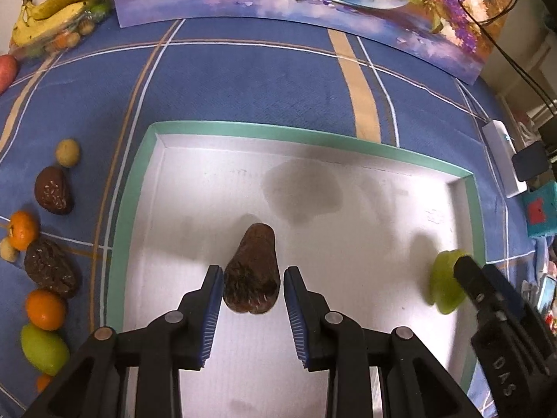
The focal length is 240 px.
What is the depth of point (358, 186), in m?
0.17
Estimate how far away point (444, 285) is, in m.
0.12
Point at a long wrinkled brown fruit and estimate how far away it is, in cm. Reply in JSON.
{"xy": [252, 273], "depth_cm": 12.0}
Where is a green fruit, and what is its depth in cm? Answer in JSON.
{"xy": [446, 292], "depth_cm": 12.1}
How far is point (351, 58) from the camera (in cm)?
21.5
